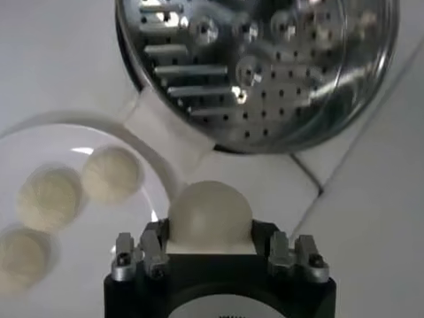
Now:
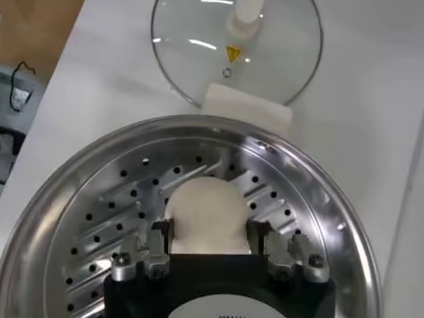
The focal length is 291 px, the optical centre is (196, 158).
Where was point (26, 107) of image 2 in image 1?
out of view
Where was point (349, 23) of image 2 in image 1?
out of view
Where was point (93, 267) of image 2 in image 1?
out of view
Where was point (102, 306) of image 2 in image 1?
[172, 12]
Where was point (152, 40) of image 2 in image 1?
out of view
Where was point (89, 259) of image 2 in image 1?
out of view
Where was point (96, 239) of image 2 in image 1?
out of view
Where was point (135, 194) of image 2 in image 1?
out of view
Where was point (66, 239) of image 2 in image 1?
out of view
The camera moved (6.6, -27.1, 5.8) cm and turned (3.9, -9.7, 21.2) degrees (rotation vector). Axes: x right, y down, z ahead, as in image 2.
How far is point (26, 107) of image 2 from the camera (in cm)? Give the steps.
In image 1: out of view, so can't triangulate
Depth by eye: about 95.1 cm
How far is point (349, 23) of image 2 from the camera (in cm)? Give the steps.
In image 1: out of view, so can't triangulate
Depth by eye: about 49.2 cm
